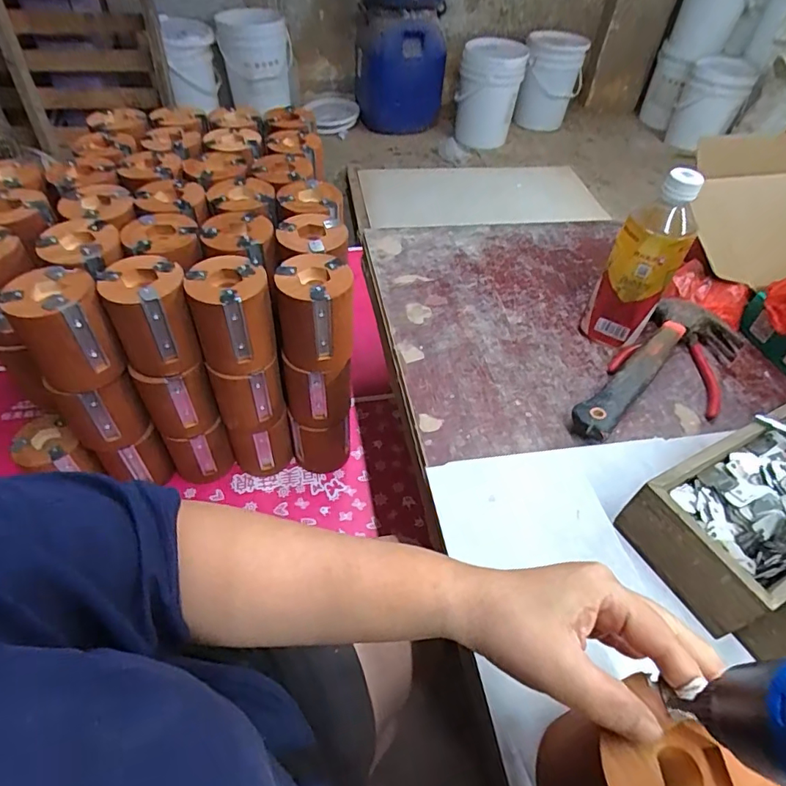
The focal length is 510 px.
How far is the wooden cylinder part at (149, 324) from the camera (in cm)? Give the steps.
Edge pixels: (134, 256), (160, 377)
Real size ≈ 13.0 cm
Size in pixels = √((160 - 134)² + (377 - 256)²) = 124 px
Distance from the camera = focal length · real size / size in pixels = 510 · 13.0 / 124 = 53.5 cm
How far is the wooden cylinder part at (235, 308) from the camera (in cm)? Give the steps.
Edge pixels: (230, 255), (231, 376)
Real size ≈ 12.9 cm
Size in pixels = √((231 - 230)² + (376 - 255)²) = 121 px
Distance from the camera = focal length · real size / size in pixels = 510 · 12.9 / 121 = 54.4 cm
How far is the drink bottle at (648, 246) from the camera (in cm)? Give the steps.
Edge pixels: (696, 170), (593, 341)
Real size ≈ 20.3 cm
Size in pixels = √((696 - 593)² + (341 - 170)²) = 200 px
Distance from the camera = focal length · real size / size in pixels = 510 · 20.3 / 200 = 51.8 cm
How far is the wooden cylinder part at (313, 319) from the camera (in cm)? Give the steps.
Edge pixels: (313, 253), (313, 371)
Real size ≈ 12.7 cm
Size in pixels = 371 - 253 = 118 px
Distance from the camera = focal length · real size / size in pixels = 510 · 12.7 / 118 = 54.9 cm
